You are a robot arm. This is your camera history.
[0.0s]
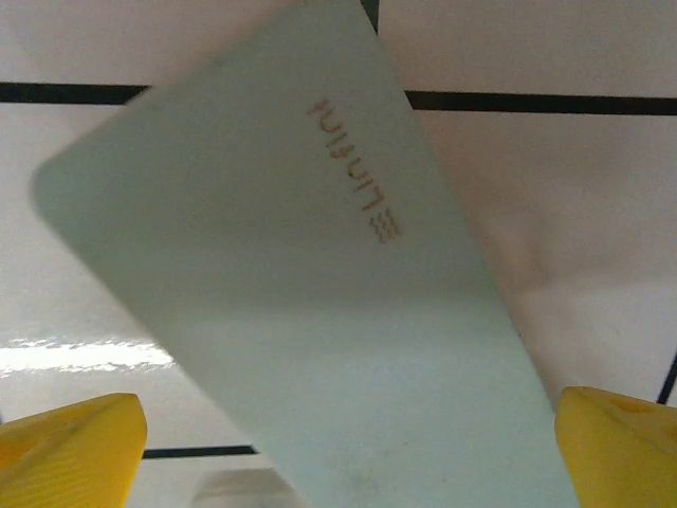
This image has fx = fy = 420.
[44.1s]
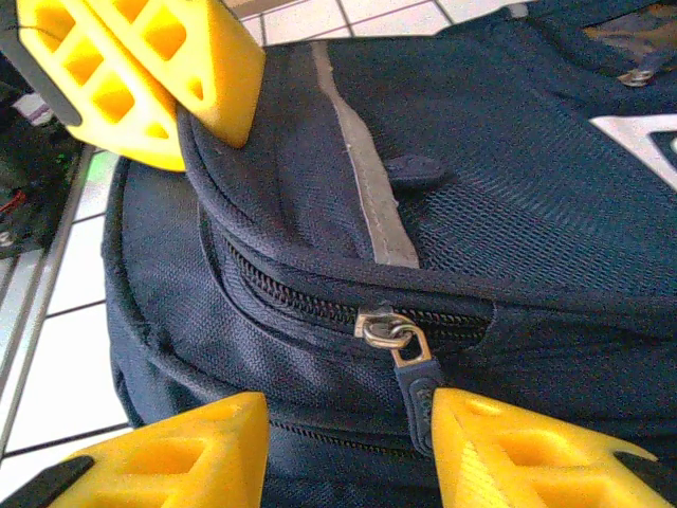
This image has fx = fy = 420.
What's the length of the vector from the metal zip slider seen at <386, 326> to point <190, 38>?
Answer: 8.7 cm
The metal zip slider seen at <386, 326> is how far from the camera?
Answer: 9.1 cm
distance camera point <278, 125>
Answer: 13.5 cm
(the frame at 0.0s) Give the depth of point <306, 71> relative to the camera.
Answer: 8.1 cm
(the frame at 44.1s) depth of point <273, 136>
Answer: 12.9 cm
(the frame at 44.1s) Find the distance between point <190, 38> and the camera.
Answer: 10.6 cm
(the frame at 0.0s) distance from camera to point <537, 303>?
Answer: 11.4 cm
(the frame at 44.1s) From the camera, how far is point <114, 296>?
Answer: 11.5 cm
